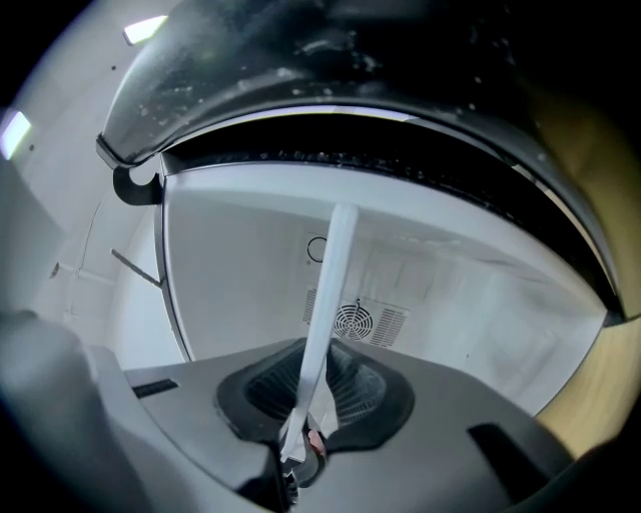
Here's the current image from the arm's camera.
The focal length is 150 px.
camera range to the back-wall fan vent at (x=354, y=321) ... 0.265 meters
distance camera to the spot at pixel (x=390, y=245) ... 0.226 meters
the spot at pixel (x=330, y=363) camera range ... 0.091 meters
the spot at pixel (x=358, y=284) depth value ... 0.253 meters
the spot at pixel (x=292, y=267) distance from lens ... 0.260 meters
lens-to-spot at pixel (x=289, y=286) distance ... 0.270 meters
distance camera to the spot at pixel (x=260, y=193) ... 0.063 meters
